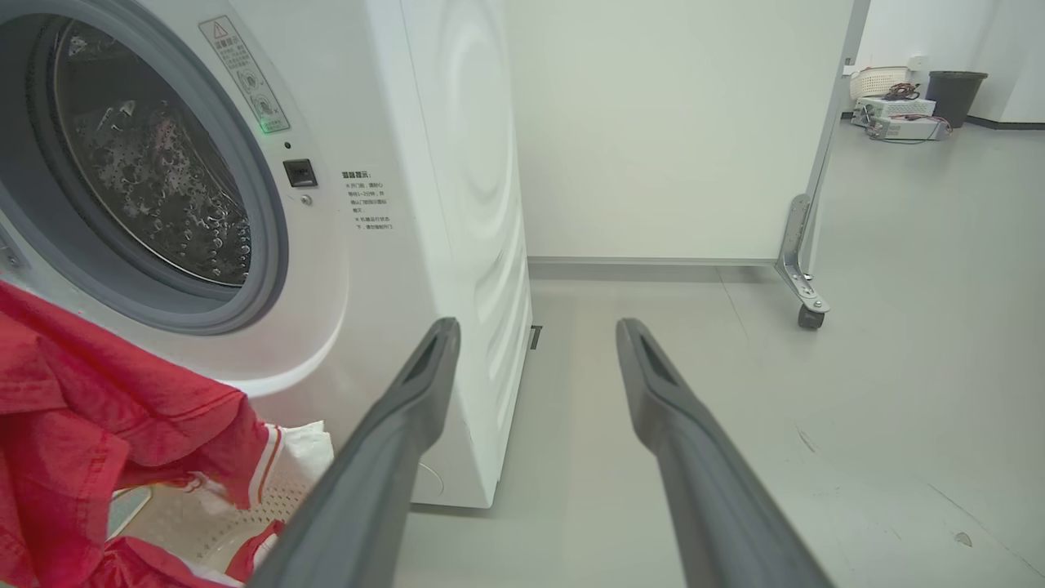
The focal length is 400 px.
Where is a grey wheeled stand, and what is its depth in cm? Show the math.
Pixel: (814, 307)
Edge pixels: (789, 211), (809, 329)
Size in the image = √((809 - 789)² + (329 - 211)²) = 120 px
True size ≈ 25.8 cm
Depth = focal length × true size / size in the image = 400 × 25.8 / 120 = 86.0 cm
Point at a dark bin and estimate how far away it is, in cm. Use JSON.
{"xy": [952, 84], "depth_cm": 246.8}
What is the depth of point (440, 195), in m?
0.352
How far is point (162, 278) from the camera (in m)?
0.465
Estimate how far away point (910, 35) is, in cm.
249.7
